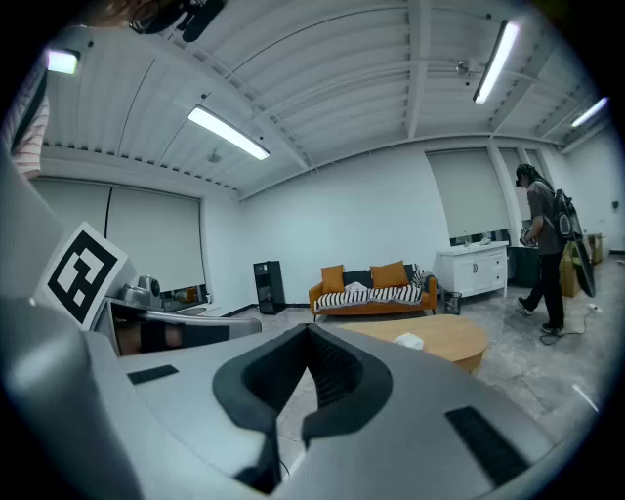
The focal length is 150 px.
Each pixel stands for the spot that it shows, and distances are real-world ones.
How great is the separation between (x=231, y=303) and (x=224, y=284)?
446mm

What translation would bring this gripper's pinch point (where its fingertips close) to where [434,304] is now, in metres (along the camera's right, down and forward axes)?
(1.527, 0.561, 1.318)

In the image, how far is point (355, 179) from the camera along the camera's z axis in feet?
7.876

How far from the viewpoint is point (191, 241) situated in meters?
2.430

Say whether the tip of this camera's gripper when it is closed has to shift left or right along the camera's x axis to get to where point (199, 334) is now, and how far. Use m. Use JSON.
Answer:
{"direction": "left", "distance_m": 0.082}

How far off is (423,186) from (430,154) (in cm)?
71.1

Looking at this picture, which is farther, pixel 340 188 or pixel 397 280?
pixel 340 188

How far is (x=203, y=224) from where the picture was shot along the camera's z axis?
2548 mm

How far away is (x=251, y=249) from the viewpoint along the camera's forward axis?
3346 mm

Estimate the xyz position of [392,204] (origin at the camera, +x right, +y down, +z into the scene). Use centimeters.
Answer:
(137.9, -81.1, 219.1)

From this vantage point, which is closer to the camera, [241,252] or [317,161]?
[317,161]

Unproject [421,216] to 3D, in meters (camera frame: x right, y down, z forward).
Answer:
(1.816, -0.602, 2.010)

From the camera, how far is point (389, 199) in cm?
220.4

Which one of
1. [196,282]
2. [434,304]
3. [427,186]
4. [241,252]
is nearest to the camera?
[434,304]

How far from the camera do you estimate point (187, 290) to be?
2261 mm

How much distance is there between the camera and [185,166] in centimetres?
193.2

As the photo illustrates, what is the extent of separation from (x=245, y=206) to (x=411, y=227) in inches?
140.28

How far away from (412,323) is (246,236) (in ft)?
11.474

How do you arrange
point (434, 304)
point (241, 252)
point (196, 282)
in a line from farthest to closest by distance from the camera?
point (241, 252)
point (196, 282)
point (434, 304)

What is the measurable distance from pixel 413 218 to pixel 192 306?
410.1 centimetres

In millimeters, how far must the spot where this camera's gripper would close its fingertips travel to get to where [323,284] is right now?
2336

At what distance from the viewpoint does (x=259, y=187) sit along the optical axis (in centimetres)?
314.7

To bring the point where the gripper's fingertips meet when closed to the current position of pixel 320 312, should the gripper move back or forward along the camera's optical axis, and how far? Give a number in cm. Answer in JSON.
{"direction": "forward", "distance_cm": 191.4}

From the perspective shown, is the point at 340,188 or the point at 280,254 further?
the point at 280,254

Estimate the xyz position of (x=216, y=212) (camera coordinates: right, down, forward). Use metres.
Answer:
(-1.960, -0.877, 2.790)

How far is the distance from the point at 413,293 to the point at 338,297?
3.254 feet

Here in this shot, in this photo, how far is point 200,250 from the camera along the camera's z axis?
2.586 meters
